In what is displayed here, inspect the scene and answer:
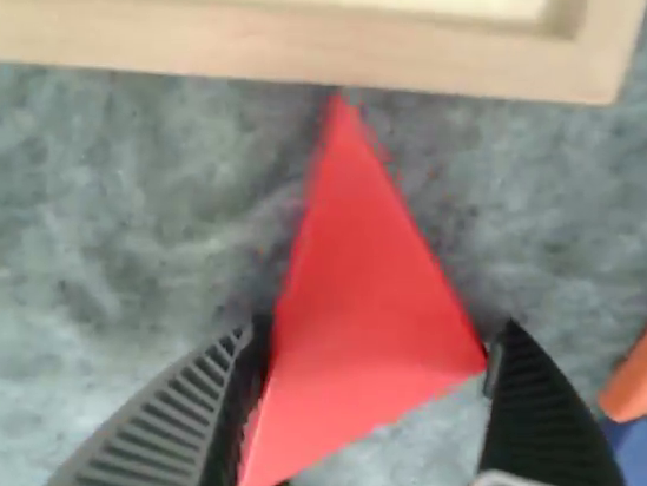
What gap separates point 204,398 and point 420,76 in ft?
0.218

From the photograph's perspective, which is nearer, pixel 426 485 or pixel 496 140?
pixel 496 140

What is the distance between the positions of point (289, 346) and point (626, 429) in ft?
0.286

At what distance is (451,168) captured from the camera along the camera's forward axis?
10.4cm

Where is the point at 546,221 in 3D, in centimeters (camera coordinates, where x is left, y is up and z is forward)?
(-4.5, 0.4, 11.1)

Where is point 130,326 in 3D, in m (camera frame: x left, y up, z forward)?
(0.041, -0.017, 0.111)

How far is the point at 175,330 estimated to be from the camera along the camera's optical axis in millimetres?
114

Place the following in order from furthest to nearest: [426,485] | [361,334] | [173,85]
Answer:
[426,485] > [361,334] > [173,85]

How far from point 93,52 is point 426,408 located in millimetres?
108

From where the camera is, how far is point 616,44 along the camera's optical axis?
92 mm

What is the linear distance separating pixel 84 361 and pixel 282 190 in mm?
57

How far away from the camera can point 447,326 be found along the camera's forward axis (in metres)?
0.115

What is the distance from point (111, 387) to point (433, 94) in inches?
3.61

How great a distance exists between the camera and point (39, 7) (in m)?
0.081

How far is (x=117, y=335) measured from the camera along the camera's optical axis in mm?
112

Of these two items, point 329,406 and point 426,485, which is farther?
point 426,485

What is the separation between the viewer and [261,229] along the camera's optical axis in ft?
0.349

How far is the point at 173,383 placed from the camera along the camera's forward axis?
0.097 metres

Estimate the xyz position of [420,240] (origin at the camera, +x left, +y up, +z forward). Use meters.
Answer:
(-0.019, 0.001, 0.108)

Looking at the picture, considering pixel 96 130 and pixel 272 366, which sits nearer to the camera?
pixel 96 130

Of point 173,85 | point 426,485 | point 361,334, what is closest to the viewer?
point 173,85

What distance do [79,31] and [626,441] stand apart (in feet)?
0.485

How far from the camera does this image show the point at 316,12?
8.7 cm
